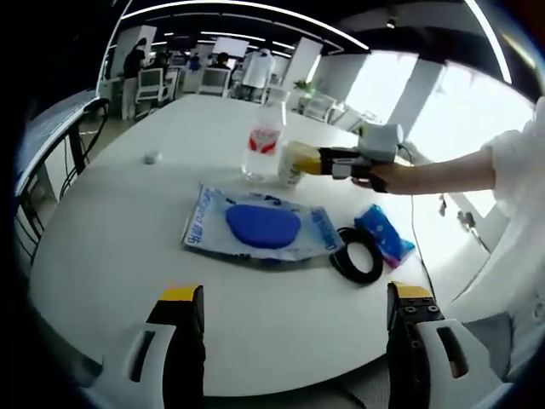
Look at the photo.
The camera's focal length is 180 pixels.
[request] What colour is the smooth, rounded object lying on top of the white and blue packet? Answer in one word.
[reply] Blue
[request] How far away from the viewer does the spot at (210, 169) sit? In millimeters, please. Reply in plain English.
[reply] 321 millimeters or so.
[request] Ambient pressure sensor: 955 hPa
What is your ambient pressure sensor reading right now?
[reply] 955 hPa
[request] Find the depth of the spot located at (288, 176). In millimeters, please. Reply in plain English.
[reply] Roughly 338 millimeters.
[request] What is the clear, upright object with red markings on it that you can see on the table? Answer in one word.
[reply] Bottle
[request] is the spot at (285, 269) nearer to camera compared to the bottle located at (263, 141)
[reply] Yes
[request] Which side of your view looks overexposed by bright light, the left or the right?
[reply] The right side
